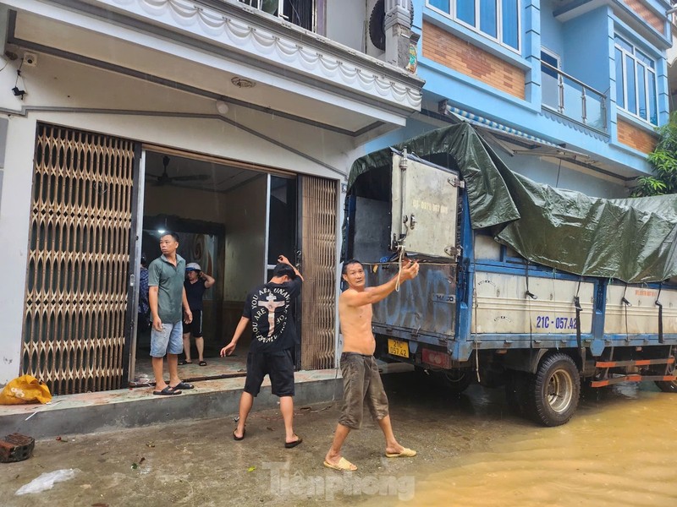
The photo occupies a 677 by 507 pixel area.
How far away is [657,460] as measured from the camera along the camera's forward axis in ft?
13.4

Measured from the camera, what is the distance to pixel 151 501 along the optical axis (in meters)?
3.13

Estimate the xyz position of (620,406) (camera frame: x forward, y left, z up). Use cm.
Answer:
(611, -381, -206)

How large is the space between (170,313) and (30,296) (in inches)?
52.6

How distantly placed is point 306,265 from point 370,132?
2181 mm

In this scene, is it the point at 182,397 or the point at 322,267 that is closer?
the point at 182,397

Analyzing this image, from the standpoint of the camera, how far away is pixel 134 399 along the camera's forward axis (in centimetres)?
459

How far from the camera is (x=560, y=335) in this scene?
202 inches

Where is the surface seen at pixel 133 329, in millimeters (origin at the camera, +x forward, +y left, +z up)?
(5133, 2330, -860)

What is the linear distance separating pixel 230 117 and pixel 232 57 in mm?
1193

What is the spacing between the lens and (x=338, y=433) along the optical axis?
3.64m

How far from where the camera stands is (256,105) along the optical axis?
234 inches

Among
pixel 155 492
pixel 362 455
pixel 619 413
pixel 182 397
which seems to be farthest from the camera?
pixel 619 413

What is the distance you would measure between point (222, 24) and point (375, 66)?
2.05 meters

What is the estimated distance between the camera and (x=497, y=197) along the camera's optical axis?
4504mm

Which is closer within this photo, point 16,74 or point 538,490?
point 538,490

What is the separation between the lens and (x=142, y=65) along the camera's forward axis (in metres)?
4.81

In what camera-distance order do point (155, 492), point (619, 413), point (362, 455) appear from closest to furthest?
point (155, 492) → point (362, 455) → point (619, 413)

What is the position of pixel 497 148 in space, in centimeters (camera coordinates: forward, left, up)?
(877, -308, 204)

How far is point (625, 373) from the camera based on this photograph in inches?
246

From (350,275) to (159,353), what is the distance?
2.39 m

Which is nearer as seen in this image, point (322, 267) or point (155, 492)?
point (155, 492)

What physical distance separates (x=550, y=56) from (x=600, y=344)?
25.8 ft
